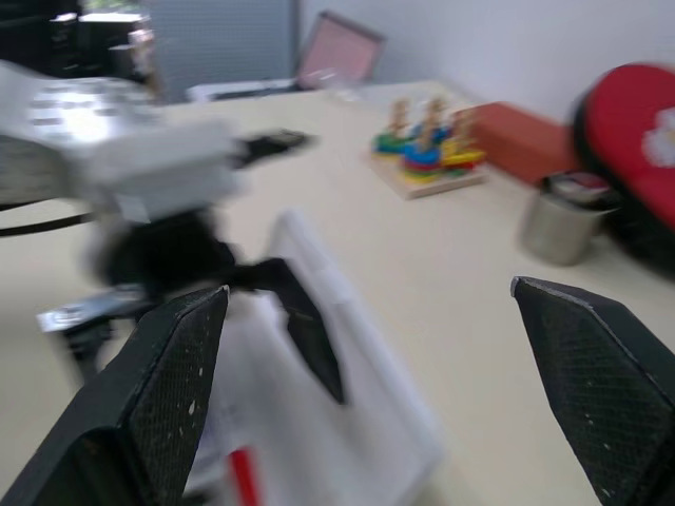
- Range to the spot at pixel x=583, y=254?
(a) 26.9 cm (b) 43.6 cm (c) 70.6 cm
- b
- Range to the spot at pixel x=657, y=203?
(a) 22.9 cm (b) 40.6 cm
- b
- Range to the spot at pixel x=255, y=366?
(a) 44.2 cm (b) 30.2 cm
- b
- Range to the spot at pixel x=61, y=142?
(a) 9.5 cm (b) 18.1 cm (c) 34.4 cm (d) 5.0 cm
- b
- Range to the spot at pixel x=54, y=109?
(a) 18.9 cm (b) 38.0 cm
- a
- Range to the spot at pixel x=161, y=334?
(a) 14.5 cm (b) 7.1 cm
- b
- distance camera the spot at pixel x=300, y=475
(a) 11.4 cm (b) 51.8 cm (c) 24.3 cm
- c
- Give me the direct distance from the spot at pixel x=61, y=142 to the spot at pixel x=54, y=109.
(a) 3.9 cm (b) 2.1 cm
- b
